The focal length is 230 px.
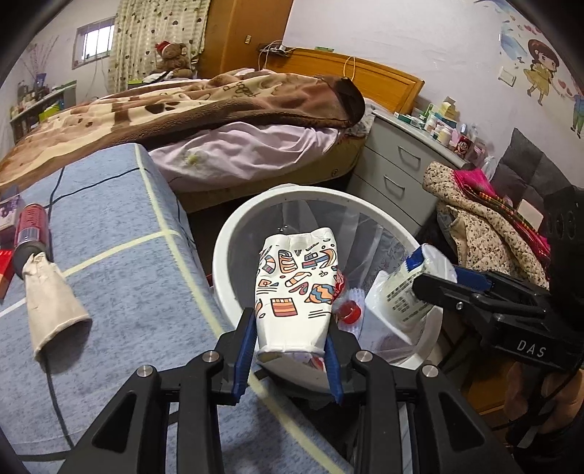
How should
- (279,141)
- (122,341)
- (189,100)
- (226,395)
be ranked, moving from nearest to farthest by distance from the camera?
(226,395) < (122,341) < (279,141) < (189,100)

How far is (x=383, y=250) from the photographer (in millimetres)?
291

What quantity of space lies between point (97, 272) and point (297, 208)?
9.43 inches

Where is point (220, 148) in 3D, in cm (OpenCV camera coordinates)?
(-17.6, -27.4, 50.6)

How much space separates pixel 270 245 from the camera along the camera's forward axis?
0.453 feet

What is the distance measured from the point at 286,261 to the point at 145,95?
133.5 centimetres

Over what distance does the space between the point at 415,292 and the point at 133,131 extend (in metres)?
0.593

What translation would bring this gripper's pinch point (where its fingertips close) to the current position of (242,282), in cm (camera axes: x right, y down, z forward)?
(-4.5, -0.9, 8.4)

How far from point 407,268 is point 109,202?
315 mm

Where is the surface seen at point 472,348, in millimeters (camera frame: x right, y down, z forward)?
(847, 429, 717)

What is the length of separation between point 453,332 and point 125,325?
1.102 meters

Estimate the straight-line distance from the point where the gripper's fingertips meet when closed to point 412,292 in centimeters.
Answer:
9.1

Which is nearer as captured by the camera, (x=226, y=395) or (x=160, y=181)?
(x=226, y=395)

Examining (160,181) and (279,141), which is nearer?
(160,181)

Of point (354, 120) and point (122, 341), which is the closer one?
point (122, 341)

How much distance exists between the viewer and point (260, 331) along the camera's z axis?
0.096 meters

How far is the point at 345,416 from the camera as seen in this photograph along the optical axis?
19.9cm

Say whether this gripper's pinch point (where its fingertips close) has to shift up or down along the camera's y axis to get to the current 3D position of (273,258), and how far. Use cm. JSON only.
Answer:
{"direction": "up", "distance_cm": 3.3}

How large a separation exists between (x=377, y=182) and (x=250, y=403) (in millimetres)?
884

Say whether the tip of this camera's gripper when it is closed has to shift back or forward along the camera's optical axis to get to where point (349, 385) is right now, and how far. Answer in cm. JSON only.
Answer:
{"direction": "back", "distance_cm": 6.4}

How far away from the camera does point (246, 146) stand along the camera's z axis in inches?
20.95

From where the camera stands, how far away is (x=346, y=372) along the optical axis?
2.79 inches

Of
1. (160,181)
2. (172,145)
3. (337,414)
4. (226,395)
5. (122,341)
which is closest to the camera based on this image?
(226,395)

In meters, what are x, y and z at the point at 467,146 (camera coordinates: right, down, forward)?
(0.622, -0.383, 0.529)

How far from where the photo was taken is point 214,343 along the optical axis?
139 mm

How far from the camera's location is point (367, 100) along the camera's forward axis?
2.786 ft

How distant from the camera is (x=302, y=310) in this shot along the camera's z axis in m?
0.099
